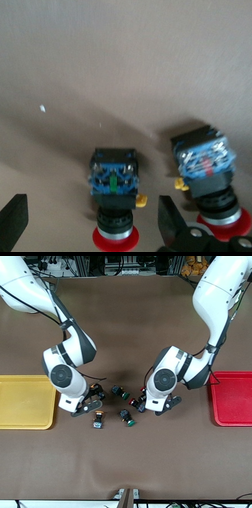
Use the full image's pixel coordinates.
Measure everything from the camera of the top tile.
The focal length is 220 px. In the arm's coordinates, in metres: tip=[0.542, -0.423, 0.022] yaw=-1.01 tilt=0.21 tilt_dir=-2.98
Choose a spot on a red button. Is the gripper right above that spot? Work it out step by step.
Red button: pixel (115, 206)
Spot straight below the gripper: (93, 206)
Offset right in the image ≈ 0.016 m
Offset up in the image ≈ 0.002 m
Image right, in the arm's axes = (cos(yaw), sin(yaw)) = (cos(-1.01), sin(-1.01)) = (0.532, -0.847)
Image up, in the arm's axes = (-sin(yaw), cos(yaw)) = (0.847, 0.532)
Move = offset right × image right + offset up × image up = 0.016 × (0.532, -0.847) + 0.002 × (0.847, 0.532) = (0.010, -0.012) m
Target = tip + move = (0.542, -0.423) + (0.010, -0.012) = (0.552, -0.435) m
Length of the move = √(0.010² + (-0.012)²) = 0.016 m
Lined up (within 0.02 m)? 0.016 < 0.02, so yes
